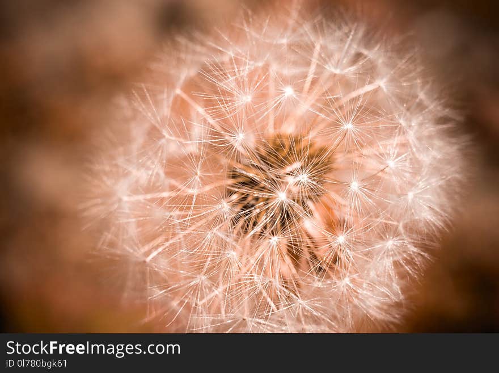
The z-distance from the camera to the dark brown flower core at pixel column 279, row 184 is 2.1 inches.
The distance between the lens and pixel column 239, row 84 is 2.3 inches.
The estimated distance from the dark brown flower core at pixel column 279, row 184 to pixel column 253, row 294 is 0.5 inches.
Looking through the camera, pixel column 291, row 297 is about 2.3 inches away.
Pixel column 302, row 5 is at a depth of 3.1 inches.
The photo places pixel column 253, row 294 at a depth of 2.3 inches.
